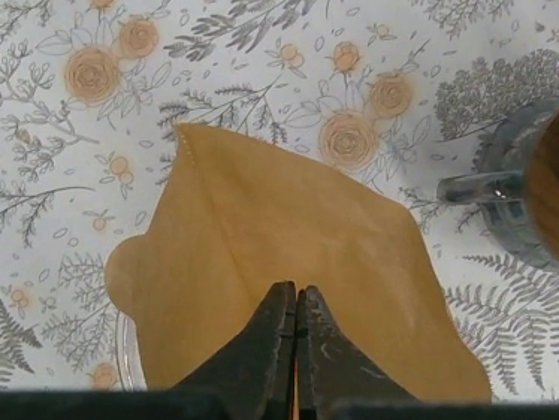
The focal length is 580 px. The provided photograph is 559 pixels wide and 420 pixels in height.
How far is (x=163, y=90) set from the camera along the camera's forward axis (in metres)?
0.403

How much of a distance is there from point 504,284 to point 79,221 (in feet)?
0.955

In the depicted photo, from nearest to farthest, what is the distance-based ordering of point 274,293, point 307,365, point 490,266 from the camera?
point 307,365
point 274,293
point 490,266

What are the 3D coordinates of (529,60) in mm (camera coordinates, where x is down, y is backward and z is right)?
(-98, -376, 164)

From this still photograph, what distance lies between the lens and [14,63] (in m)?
0.414

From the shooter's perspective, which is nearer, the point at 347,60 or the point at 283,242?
the point at 283,242

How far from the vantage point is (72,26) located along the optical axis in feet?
1.345

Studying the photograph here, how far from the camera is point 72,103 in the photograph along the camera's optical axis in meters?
0.410

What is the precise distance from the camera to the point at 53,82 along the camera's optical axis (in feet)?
1.349

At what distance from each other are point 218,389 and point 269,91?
331 millimetres

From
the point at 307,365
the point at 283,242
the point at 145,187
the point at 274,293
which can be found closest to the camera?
the point at 307,365

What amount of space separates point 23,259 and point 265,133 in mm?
191

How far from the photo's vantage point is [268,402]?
74 mm

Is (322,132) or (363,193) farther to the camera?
(322,132)

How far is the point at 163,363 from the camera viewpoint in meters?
0.137

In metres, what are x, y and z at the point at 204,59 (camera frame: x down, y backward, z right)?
(-0.102, -0.400, -0.051)

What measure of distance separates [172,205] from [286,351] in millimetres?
62

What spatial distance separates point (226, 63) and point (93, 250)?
0.517ft

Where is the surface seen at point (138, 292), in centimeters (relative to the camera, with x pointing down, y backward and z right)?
(1.9, -13.3, -3.2)

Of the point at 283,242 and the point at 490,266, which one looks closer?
the point at 283,242

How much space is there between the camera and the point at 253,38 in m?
0.396

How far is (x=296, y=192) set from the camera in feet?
0.506

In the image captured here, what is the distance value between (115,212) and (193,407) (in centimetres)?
38.6
